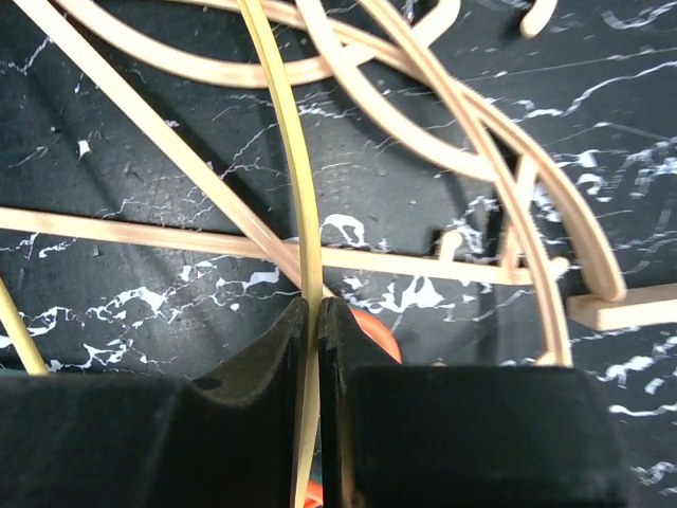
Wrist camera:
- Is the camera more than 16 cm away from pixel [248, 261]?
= yes
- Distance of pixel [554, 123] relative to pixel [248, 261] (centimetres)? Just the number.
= 17.2
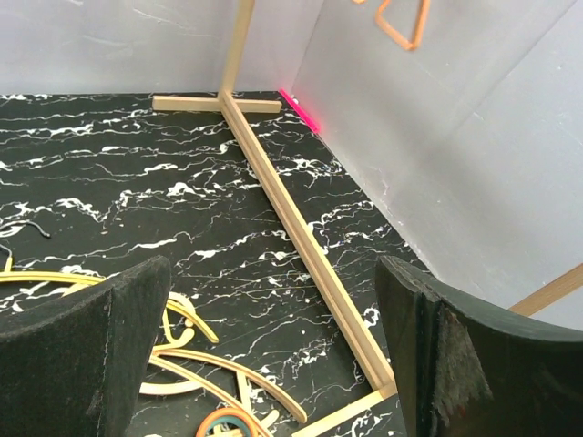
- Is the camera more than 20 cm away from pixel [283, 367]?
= yes
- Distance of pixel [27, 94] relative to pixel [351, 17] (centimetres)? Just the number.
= 59.6
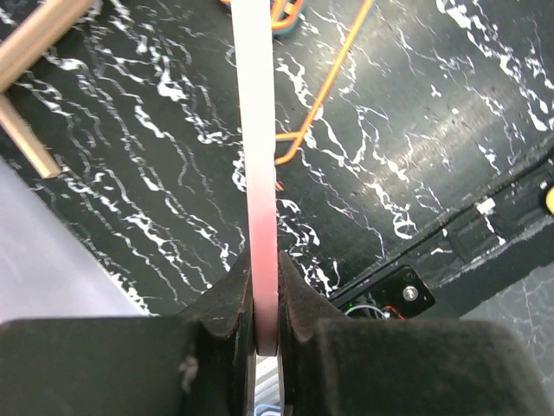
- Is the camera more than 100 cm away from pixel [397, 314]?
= no
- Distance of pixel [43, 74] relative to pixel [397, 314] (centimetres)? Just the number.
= 58.7
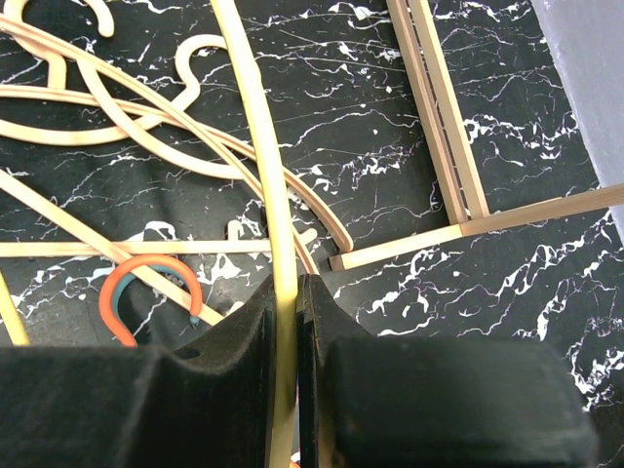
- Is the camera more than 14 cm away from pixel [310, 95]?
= yes
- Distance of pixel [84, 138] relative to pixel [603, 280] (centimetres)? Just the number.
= 54.1
